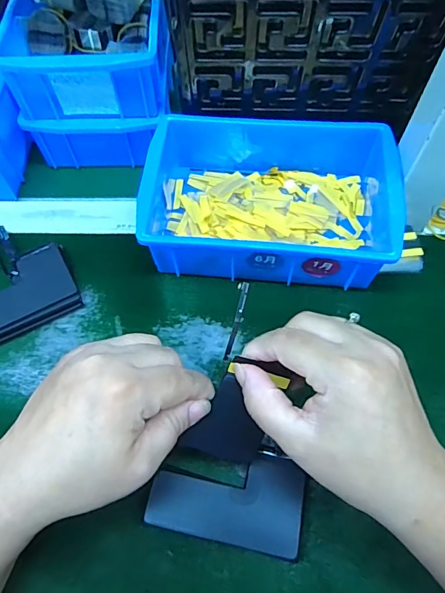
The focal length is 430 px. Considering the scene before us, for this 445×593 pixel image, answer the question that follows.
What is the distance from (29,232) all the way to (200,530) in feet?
0.961

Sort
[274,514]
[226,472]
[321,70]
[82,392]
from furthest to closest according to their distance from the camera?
[321,70] → [226,472] → [274,514] → [82,392]

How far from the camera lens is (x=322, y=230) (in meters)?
0.387

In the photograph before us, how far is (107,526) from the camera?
0.954ft

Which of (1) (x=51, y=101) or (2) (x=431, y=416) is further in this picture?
(1) (x=51, y=101)

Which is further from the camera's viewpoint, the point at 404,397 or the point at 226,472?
the point at 226,472

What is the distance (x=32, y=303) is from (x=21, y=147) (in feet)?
0.583

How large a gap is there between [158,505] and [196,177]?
0.286 meters

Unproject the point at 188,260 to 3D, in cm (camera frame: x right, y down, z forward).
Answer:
(-2.8, -2.9, 35.3)

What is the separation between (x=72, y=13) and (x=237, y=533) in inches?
17.66

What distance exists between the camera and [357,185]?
409 mm

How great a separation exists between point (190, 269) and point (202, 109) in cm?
14.4

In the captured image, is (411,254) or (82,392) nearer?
(82,392)

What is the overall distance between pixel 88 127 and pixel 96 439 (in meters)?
0.298

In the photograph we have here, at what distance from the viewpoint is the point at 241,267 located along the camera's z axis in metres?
0.354

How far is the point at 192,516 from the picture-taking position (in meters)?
0.272

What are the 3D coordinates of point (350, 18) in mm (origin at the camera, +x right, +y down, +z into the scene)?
(86, -189, 295)

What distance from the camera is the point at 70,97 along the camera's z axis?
1.205ft

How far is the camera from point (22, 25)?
368 millimetres

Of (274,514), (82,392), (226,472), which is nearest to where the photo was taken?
(82,392)

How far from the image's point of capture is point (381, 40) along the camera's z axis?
1.028 feet

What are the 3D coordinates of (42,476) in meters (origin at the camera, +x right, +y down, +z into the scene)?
(-0.082, 0.082, 0.198)

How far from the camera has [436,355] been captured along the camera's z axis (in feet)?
1.145
